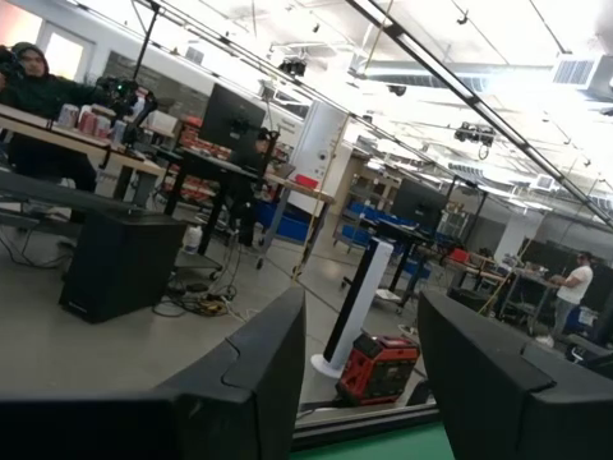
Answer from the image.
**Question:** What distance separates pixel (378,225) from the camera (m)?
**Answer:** ~3.50 m

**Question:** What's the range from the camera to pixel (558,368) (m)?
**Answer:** ~0.06 m

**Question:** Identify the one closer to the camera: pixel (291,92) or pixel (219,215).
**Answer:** Pixel (219,215)

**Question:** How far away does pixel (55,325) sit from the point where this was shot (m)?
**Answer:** ~1.84 m

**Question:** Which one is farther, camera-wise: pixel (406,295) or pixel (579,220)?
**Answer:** Pixel (579,220)

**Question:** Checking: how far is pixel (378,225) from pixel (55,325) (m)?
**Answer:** ~2.43 m

